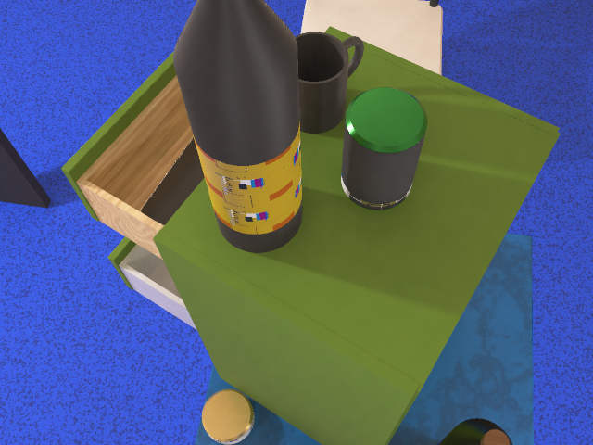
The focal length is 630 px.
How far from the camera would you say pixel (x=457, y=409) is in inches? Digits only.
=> 42.1
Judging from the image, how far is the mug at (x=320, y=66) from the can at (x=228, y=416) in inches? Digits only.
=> 24.1
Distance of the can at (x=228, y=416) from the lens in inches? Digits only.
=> 40.9
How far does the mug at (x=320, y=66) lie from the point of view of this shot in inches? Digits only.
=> 27.6
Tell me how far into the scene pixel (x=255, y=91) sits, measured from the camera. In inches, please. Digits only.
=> 16.7
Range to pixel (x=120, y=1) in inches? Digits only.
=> 107.2
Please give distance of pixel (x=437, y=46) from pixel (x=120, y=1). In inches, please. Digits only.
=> 58.2
